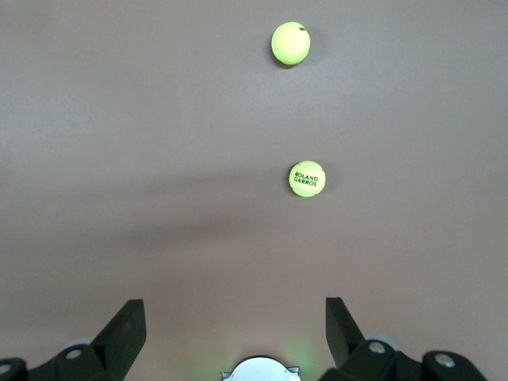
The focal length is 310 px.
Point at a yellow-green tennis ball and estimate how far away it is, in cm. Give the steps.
Position in the image: (290, 39)
Edges: (271, 43), (309, 43)
Span in the image = 309 - 271 = 38 px
Real span ~ 6.5 cm
Depth = focal length * real span / span in the image = 310 * 6.5 / 38 = 53.0 cm
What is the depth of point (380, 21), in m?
0.55
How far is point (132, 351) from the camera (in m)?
0.13
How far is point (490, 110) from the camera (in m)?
0.58
